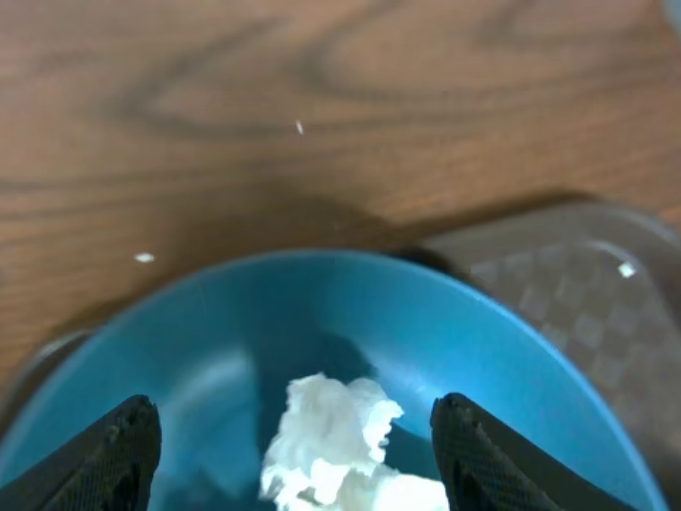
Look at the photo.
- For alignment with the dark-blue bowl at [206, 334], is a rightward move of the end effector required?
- No
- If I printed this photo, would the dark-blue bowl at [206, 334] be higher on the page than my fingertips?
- Yes.
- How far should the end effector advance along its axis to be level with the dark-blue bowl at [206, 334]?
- Looks like 7.1cm.
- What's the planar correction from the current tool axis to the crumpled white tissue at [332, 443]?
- Move 1.3cm right and 4.6cm down.
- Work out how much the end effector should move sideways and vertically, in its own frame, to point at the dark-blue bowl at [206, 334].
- Move the gripper 3.1cm left and 2.9cm down.
